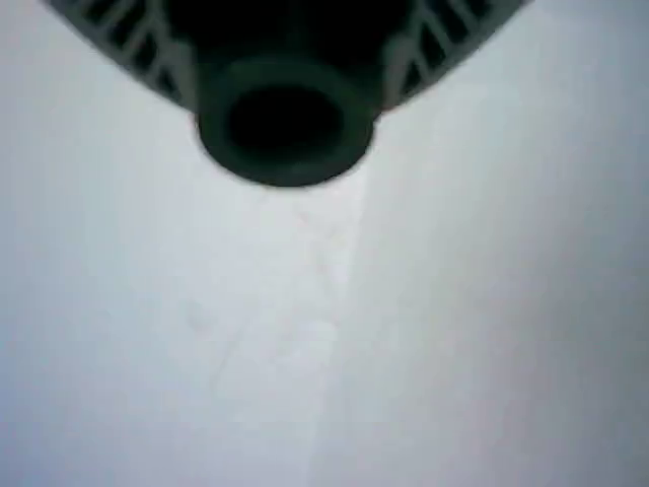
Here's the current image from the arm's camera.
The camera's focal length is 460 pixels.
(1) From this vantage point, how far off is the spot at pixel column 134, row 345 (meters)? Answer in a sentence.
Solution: Seen from the camera, the spot at pixel column 134, row 345 lies at a depth of 0.261 m.
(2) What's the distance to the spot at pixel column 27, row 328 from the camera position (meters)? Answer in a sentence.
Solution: The spot at pixel column 27, row 328 appears at a camera distance of 0.254 m.
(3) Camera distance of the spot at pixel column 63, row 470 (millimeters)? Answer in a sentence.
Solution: Seen from the camera, the spot at pixel column 63, row 470 lies at a depth of 243 mm.
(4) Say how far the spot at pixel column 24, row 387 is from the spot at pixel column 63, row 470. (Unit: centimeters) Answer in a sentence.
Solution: distance from the spot at pixel column 24, row 387 to the spot at pixel column 63, row 470 is roughly 4.9 cm
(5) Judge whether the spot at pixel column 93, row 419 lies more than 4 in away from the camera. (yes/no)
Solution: yes
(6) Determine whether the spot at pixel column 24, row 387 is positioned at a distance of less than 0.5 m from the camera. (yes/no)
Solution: yes
